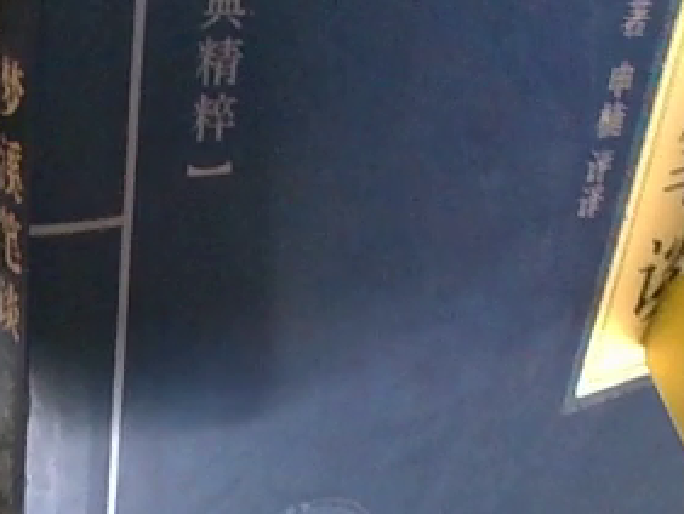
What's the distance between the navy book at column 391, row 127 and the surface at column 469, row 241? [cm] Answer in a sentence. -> Measured in 3D, the distance from the navy book at column 391, row 127 to the surface at column 469, row 241 is 2.2 cm.
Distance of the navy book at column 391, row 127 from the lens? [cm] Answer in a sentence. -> The distance between the lens and the navy book at column 391, row 127 is 10.0 cm.
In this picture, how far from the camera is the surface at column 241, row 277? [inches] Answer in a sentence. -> In camera coordinates, the surface at column 241, row 277 has a depth of 3.8 in.
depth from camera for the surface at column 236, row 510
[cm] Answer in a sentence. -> Along the camera's viewing axis, the surface at column 236, row 510 is 10.9 cm out.
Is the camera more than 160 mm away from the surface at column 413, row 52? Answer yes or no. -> no
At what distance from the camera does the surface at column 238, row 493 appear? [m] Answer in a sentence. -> From the viewpoint of this photo, the surface at column 238, row 493 is 0.108 m away.
